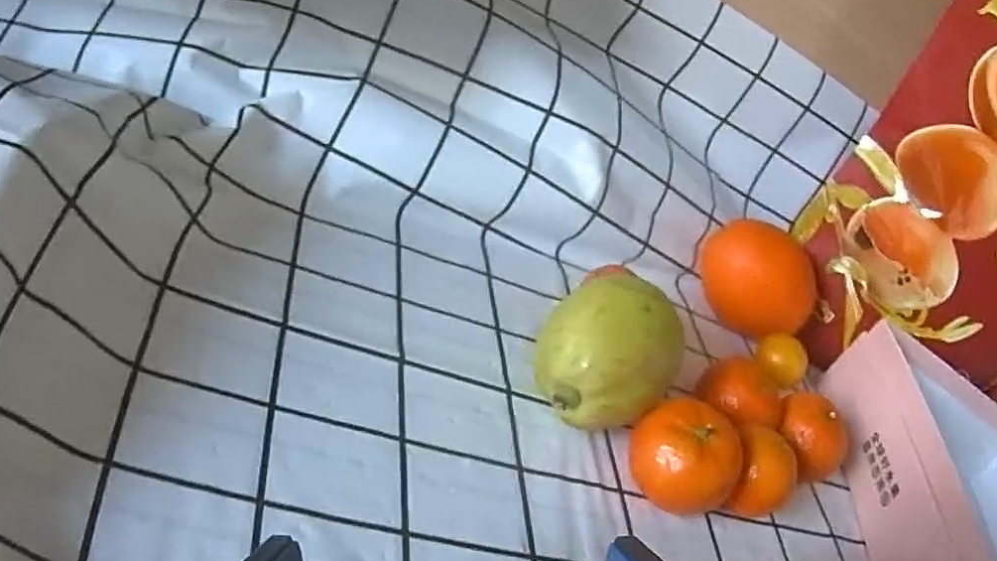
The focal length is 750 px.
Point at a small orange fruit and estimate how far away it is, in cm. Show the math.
Pixel: (683, 444)
Endpoints: (685, 397), (685, 513)
Apparent span = 513 - 397 = 116 px
Real span ≈ 4.6 cm
Depth = focal length × real span / apparent span = 750 × 4.6 / 116 = 29.7 cm
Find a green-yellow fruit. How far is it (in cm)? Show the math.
Pixel: (610, 346)
Endpoints: (565, 299), (652, 404)
Apparent span = √((652 - 565)² + (404 - 299)²) = 136 px
Real span ≈ 5.3 cm
Depth = focal length × real span / apparent span = 750 × 5.3 / 136 = 29.2 cm
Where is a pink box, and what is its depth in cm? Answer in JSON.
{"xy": [952, 493], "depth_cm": 30.0}
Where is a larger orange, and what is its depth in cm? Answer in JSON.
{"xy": [759, 283], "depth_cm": 40.3}
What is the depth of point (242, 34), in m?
0.320
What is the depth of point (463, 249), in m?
0.359
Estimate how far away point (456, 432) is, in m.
0.272
